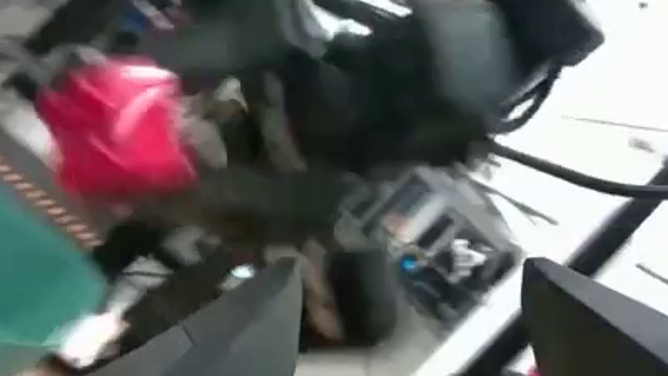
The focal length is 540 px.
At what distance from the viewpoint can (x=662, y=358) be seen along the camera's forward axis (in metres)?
0.06

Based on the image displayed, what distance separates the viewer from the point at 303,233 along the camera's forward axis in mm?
205

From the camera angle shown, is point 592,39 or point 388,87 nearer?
point 388,87

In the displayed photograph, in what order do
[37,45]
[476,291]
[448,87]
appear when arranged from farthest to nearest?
[476,291]
[37,45]
[448,87]

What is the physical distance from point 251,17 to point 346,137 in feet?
0.19

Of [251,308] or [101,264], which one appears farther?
[101,264]

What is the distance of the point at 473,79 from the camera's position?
0.20 metres

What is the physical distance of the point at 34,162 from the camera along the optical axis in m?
2.94

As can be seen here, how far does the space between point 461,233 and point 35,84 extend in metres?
4.30

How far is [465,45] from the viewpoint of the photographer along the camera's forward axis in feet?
0.65

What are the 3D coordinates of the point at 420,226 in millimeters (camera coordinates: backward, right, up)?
(-4942, 795, -353)

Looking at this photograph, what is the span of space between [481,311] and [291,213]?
4916 mm

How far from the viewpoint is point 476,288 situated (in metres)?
4.84

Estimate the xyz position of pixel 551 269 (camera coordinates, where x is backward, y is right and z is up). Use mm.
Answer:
(-95, 39, -15)

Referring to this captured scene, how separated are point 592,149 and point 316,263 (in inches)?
173.42

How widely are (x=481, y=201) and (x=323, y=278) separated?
4.85m

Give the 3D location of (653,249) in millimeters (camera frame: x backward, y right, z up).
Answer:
(-4332, 2662, -516)

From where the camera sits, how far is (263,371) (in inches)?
3.19

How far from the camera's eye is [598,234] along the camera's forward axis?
695 mm

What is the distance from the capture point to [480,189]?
4.87 meters

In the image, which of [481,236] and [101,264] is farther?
[481,236]

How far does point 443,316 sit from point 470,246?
2.240 feet

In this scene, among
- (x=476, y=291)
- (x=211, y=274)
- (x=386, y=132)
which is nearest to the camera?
(x=386, y=132)
